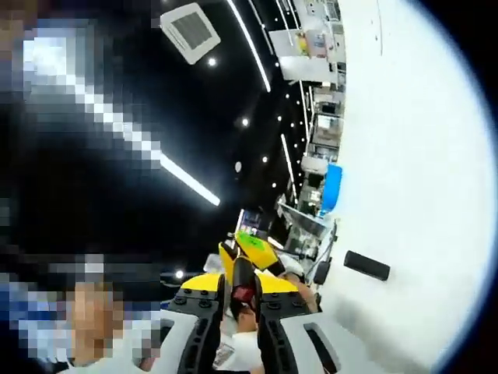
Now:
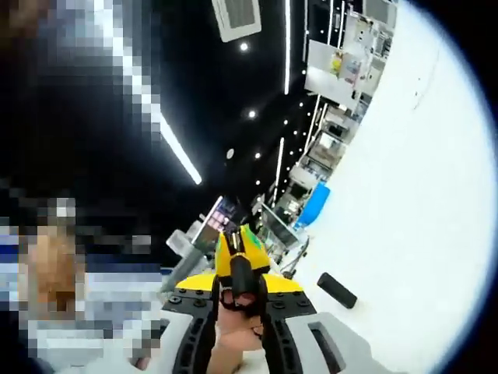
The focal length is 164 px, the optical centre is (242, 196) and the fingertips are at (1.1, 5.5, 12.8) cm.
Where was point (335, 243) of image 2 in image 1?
[360, 218]
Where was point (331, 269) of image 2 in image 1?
[361, 245]
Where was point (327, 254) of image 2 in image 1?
[357, 233]
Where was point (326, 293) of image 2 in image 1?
[354, 270]
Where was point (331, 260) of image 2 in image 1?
[359, 236]
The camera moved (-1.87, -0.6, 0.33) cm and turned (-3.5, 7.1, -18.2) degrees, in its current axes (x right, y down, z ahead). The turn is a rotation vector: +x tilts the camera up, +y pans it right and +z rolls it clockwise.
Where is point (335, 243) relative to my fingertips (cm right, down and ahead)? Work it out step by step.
Same point in image 1: (360, 218)
Lens distortion: too large to triangulate
Depth: about 30.4 cm
Right of the camera: about 20.2 cm
Down from the camera: about 10.2 cm
From the fingertips = (right, down, depth) - fingertips = (20.2, 10.2, 30.4) - (1.1, 5.5, 12.8) = (19.1, 4.7, 17.6) cm
Would the fingertips close on that exact spot? no
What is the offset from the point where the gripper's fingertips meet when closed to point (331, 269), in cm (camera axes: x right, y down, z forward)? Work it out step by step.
Same point in image 1: (361, 245)
Lens distortion: too large to triangulate
Depth: about 24.0 cm
Right of the camera: about 15.9 cm
Down from the camera: about 12.9 cm
From the fingertips = (right, down, depth) - fingertips = (15.9, 12.9, 24.0) - (1.1, 5.5, 12.8) = (14.8, 7.4, 11.2) cm
Would the fingertips close on that exact spot? no
